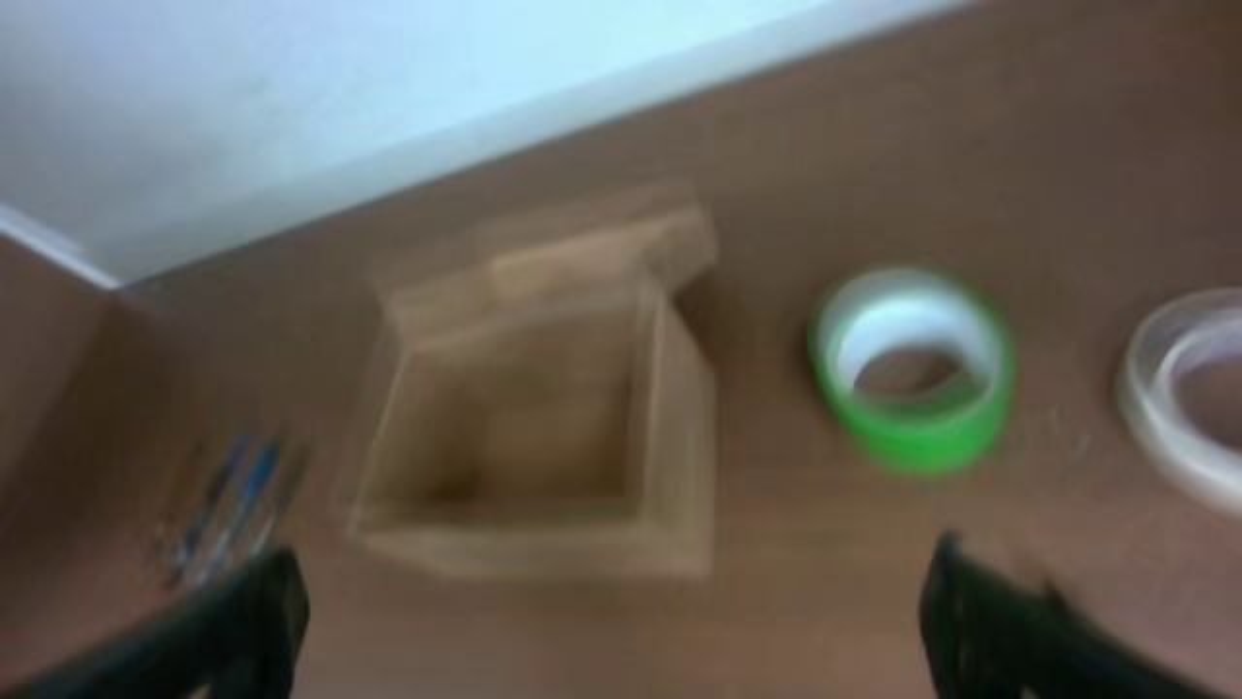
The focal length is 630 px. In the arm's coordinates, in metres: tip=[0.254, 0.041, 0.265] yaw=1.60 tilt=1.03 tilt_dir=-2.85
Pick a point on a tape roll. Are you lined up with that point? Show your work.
Tape roll: at (899, 309)
Where the gripper would land if lowered straight down: (835, 683)
Gap right in the picture ≈ 0.071 m
Gap up in the picture ≈ 0.192 m
Picture right, in the arm's axes = (cos(yaw), sin(yaw)) = (cos(1.60), sin(1.60)) = (-0.029, 1.000)
Picture up, in the arm's axes = (-sin(yaw), cos(yaw)) = (-1.000, -0.029)
Move = gap right * picture right + gap up * picture up = 0.071 * (-0.029, 1.000) + 0.192 * (-1.000, -0.029) = (-0.194, 0.065) m
New position = tip + move = (0.254, 0.041) + (-0.194, 0.065) = (0.060, 0.106) m
Length of the move = sqrt((-0.194)^2 + 0.065^2) = 0.205 m
Lined up (within 0.02 m)? 0.205 >= 0.02, so no
